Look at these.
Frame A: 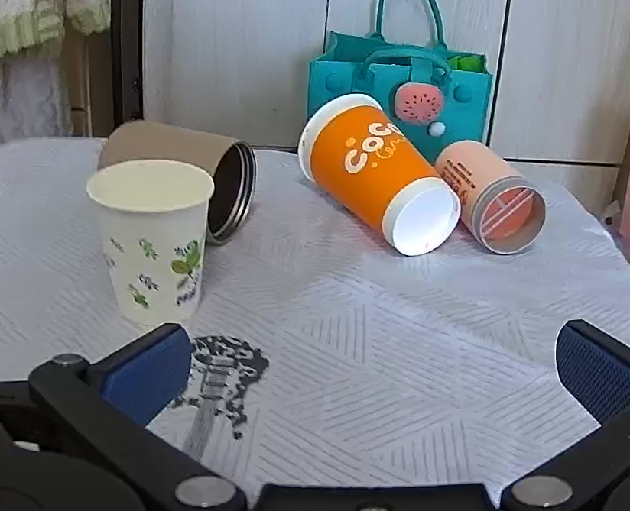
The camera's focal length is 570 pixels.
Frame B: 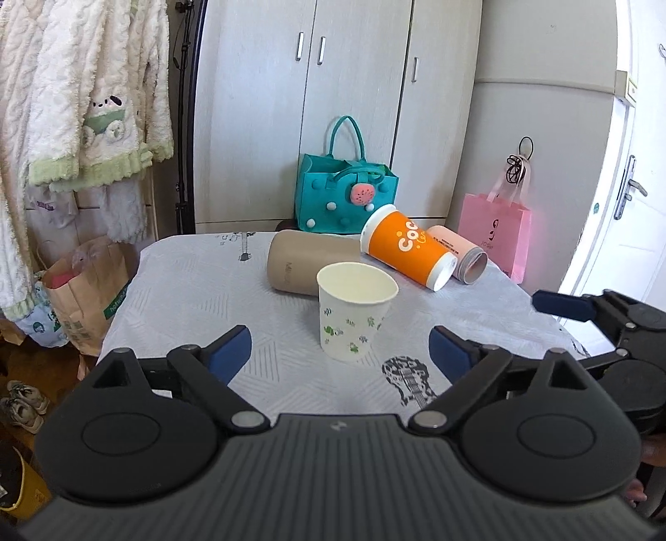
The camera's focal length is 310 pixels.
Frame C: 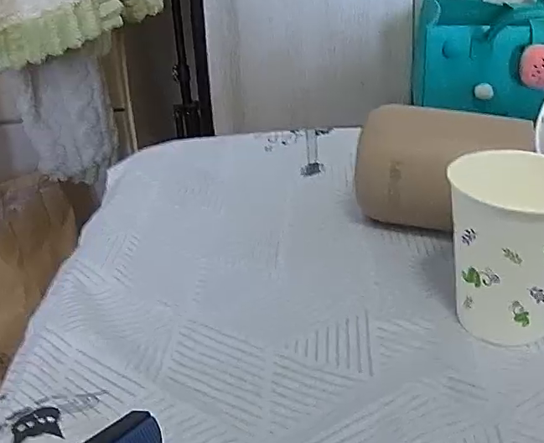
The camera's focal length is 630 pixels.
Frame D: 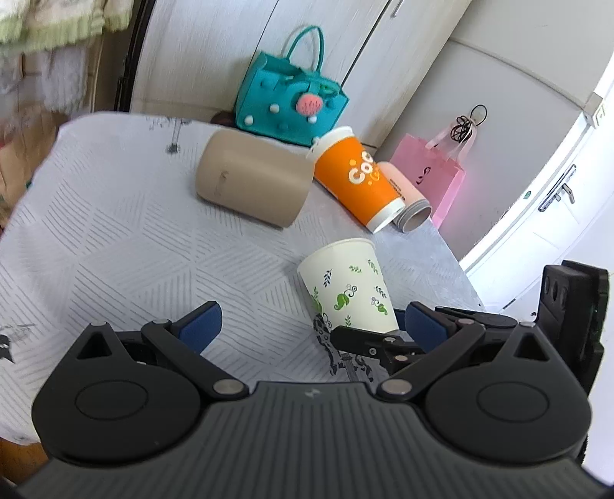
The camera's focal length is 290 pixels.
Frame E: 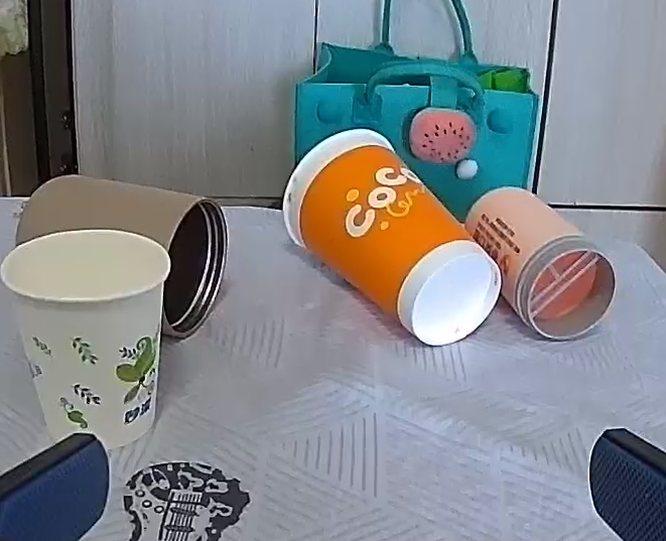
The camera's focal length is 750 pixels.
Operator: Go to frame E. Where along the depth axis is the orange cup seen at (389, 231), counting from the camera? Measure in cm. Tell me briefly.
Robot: Maybe 40.5 cm.
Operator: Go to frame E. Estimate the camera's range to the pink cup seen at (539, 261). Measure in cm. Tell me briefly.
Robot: Approximately 39.9 cm.
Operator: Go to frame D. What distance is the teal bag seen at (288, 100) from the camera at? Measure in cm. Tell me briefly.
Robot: It's 70.9 cm away.
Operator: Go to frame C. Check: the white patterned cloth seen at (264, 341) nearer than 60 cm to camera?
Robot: Yes.
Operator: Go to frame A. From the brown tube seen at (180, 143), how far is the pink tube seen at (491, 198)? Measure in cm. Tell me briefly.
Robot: Somewhere around 22.4 cm.
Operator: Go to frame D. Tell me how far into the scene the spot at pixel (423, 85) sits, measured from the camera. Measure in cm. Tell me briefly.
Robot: 105.0 cm.
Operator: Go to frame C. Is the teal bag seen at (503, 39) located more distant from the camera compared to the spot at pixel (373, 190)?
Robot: Yes.
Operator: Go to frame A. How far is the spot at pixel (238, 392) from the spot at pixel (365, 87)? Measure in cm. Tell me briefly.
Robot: ~66.9 cm
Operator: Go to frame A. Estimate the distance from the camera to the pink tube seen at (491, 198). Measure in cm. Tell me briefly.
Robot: About 39.7 cm.
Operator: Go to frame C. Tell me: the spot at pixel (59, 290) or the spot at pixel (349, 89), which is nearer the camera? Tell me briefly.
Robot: Looks like the spot at pixel (59, 290).
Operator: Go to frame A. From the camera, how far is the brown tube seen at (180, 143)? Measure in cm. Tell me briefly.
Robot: Approximately 37.8 cm.
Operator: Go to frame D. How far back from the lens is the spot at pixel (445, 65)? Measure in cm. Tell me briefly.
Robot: That's 94.1 cm.
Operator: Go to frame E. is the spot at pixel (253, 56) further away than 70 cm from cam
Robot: Yes.
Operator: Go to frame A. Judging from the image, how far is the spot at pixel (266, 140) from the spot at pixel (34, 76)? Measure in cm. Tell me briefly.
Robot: ~48.7 cm
